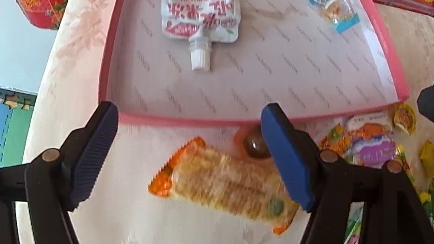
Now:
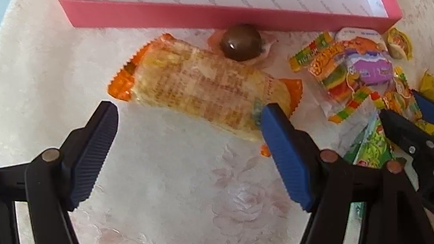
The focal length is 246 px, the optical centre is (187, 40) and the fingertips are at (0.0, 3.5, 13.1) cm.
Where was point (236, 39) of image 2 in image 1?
[258, 138]
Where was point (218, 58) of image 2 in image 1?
[243, 163]
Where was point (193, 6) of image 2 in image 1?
[222, 120]
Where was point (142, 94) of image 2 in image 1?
[179, 194]
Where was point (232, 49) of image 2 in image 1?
[254, 149]
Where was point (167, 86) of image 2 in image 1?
[200, 188]
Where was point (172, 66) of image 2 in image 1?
[204, 171]
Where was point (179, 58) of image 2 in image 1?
[210, 163]
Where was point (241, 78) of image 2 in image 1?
[261, 180]
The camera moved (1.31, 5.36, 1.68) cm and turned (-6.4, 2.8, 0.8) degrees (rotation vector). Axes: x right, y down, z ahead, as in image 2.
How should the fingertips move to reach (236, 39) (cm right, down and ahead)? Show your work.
Same point in image 1: (258, 138)
Lens distortion: too large to triangulate
Depth ≈ 15.1 cm
Right of the camera = (x - centre x) · depth / focal length = (236 - 187) · 15.1 / 246 = 3.0 cm
Down from the camera = (y - centre y) · depth / focal length = (39 - 40) · 15.1 / 246 = -0.1 cm
Offset = (right, down, depth) - fingertips = (3.0, -0.1, 15.1) - (0.0, 3.5, 13.1) = (3.0, -3.6, 2.0) cm
Would the fingertips close on that exact spot? no
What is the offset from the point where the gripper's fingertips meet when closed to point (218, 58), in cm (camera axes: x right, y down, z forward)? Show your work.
Same point in image 1: (243, 163)
Lens distortion: too large to triangulate
Depth ≈ 13.7 cm
Right of the camera = (x - centre x) · depth / focal length = (218 - 187) · 13.7 / 246 = 1.7 cm
Down from the camera = (y - centre y) · depth / focal length = (58 - 40) · 13.7 / 246 = 1.0 cm
Offset = (right, down, depth) - fingertips = (1.7, 1.0, 13.7) - (0.0, 3.5, 13.1) = (1.7, -2.5, 0.6) cm
Would the fingertips close on that exact spot? no
